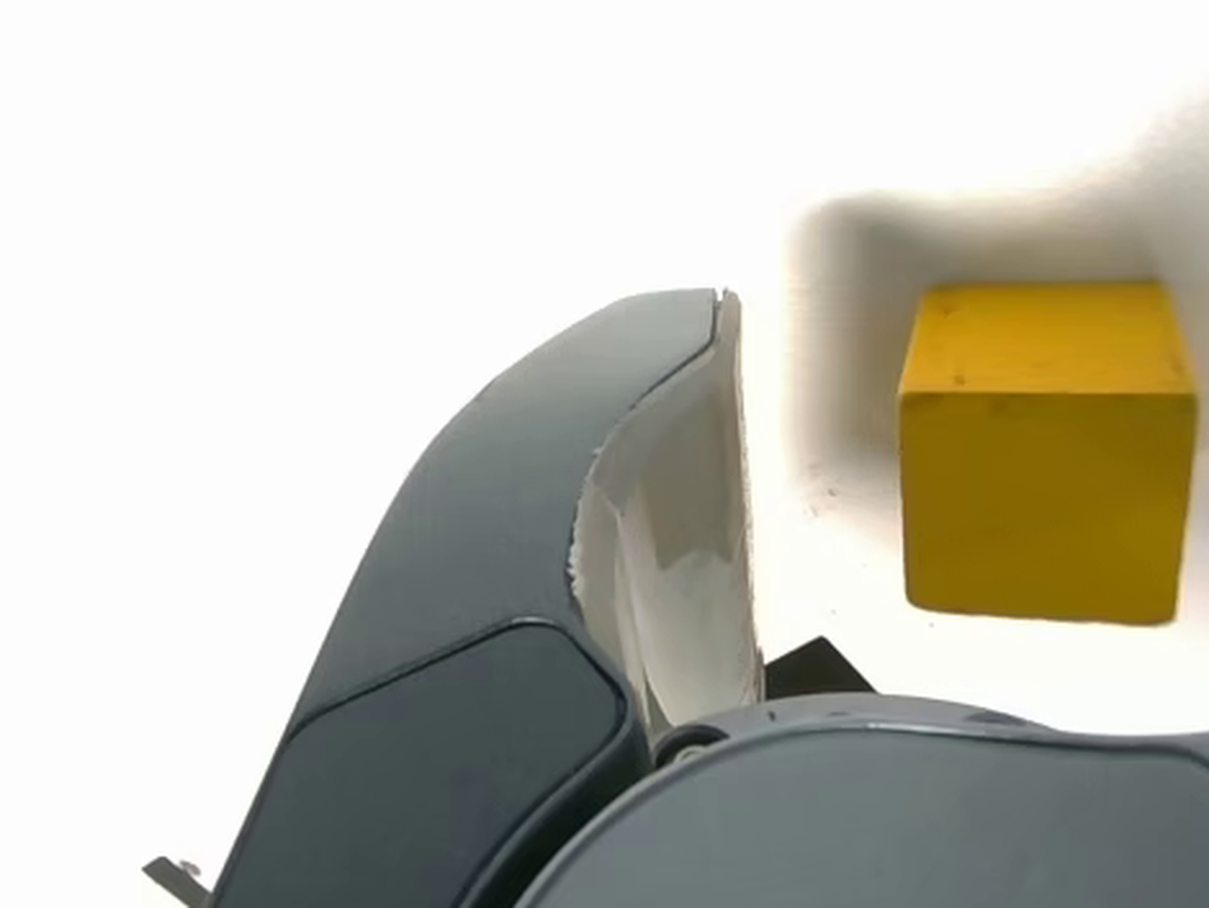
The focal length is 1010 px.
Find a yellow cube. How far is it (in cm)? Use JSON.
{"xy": [1043, 394], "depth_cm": 13.8}
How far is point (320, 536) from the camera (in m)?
0.248
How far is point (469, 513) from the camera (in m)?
0.086
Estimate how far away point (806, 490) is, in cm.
20.4
